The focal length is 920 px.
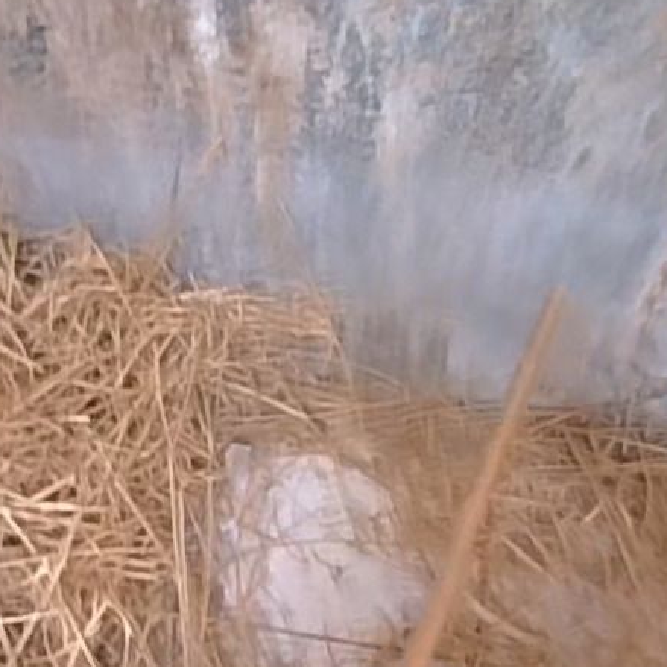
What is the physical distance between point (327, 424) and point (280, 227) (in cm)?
26.4

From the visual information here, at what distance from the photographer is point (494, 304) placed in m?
0.932

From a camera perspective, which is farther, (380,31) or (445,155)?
(445,155)

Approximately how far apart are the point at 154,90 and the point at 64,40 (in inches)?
3.18

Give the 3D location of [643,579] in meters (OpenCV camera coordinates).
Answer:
(0.305, 0.244, 0.905)

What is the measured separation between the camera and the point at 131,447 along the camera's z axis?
35.52 inches

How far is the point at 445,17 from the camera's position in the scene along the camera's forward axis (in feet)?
2.307

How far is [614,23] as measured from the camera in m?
0.685

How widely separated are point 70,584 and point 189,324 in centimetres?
28.9

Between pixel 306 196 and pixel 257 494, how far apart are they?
330 mm

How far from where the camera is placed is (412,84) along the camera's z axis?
0.754 m

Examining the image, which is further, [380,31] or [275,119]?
[275,119]

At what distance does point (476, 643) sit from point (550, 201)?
41.9 centimetres

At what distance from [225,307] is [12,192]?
0.236 metres

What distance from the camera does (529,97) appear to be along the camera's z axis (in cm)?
74.4

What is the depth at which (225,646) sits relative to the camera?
2.877ft

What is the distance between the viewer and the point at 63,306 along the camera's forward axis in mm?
882

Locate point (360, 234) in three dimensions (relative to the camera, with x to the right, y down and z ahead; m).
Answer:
(0.025, -0.093, 0.890)

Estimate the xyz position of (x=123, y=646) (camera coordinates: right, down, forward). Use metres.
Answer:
(-0.193, 0.288, 0.829)

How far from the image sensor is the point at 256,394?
1.030 meters
